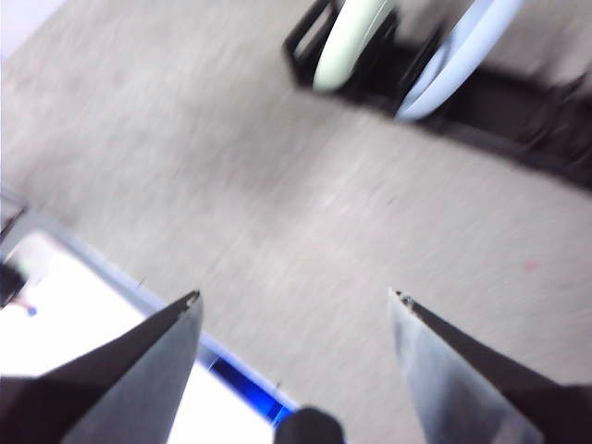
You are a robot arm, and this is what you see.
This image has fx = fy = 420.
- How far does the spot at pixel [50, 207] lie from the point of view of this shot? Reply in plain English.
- The z-distance from the camera to the spot at pixel [50, 207] is 61.1cm.
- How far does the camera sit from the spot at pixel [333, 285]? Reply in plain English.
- The distance between the lens and the spot at pixel [333, 285] is 47.1cm.
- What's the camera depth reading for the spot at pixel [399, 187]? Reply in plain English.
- From the viewpoint of this photo, the spot at pixel [399, 187] is 50.1cm away.
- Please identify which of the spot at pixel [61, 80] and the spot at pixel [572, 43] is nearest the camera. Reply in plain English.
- Depth-wise, of the spot at pixel [61, 80] and the spot at pixel [572, 43], the nearer is the spot at pixel [572, 43].
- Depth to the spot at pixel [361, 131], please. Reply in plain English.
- By my estimate, the spot at pixel [361, 131] is 54.5cm from the camera.
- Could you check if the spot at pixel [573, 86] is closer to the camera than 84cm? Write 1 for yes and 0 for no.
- 1
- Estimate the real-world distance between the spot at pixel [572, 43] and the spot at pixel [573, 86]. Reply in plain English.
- distance from the spot at pixel [572, 43] to the spot at pixel [573, 86] is roughly 10.8cm
